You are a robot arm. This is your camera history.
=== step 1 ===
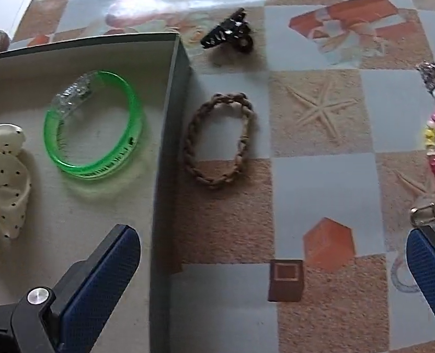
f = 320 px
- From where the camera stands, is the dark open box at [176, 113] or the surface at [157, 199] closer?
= surface at [157, 199]
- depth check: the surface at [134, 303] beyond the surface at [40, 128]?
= no
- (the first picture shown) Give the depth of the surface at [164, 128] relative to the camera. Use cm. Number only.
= 18.0
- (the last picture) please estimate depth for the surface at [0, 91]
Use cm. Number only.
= 24.7
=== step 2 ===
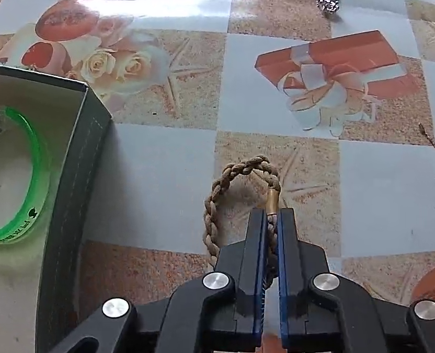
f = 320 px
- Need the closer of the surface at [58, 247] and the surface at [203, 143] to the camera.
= surface at [58, 247]
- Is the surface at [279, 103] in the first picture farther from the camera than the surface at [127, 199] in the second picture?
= yes
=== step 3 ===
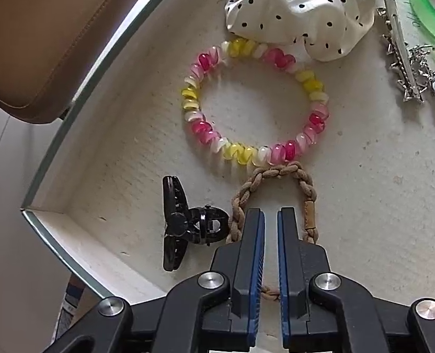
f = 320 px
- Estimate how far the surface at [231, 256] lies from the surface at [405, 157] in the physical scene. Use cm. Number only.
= 10.4
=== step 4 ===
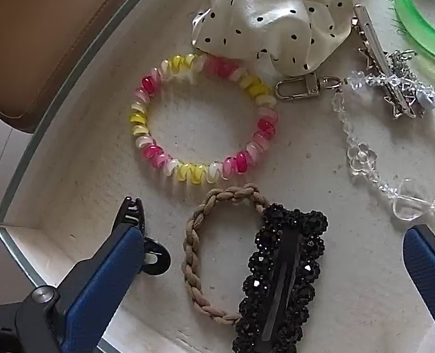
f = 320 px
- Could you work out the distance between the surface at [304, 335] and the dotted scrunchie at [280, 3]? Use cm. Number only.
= 14.6
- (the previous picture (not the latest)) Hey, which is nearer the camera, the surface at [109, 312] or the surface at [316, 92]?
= surface at [109, 312]
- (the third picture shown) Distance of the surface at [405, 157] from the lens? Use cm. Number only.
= 14.2
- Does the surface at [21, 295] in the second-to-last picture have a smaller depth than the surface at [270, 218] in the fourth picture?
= no
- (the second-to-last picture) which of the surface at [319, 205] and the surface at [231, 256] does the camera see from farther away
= surface at [319, 205]
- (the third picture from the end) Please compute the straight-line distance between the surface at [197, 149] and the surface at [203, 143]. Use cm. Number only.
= 0.4
